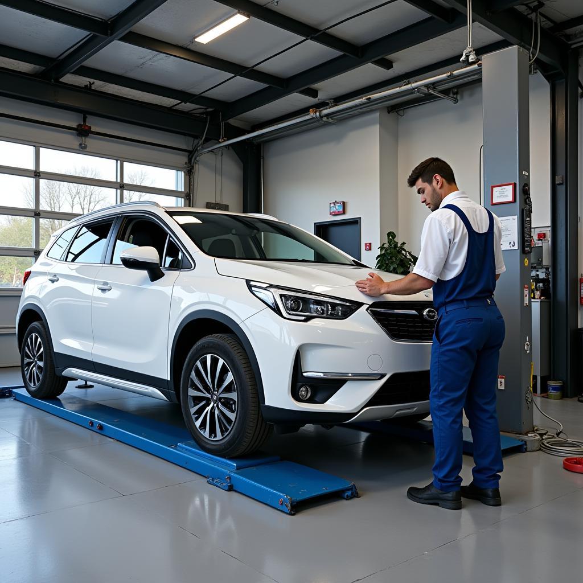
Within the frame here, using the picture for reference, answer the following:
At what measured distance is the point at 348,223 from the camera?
9.62 metres

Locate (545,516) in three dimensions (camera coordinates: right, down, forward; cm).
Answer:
(120, 106, 280)

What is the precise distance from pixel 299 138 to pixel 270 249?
7016mm

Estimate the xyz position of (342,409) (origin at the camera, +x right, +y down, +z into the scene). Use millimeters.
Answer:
(246, 571, 2875)

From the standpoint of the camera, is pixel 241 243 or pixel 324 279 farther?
pixel 241 243

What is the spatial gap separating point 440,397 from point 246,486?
104 centimetres

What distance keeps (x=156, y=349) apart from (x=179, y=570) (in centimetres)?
164

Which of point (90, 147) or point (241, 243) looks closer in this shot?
point (241, 243)

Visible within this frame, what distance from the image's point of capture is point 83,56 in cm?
763

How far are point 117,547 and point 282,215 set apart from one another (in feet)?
29.1

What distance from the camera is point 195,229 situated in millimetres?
3752

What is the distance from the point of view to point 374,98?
27.1 ft

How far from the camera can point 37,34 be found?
24.4 feet

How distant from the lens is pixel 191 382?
335 centimetres

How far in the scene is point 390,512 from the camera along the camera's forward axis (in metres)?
2.80

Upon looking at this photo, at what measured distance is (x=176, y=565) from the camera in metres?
2.21

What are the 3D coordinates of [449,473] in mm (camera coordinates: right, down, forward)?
(760, 878, 2865)

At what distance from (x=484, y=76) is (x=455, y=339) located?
265 centimetres

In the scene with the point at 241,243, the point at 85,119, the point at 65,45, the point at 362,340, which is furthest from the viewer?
the point at 85,119

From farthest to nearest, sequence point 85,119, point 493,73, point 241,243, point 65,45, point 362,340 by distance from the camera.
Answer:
point 85,119, point 65,45, point 493,73, point 241,243, point 362,340

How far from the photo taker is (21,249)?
8.77 meters

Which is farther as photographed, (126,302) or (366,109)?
(366,109)

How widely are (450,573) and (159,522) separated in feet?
4.09
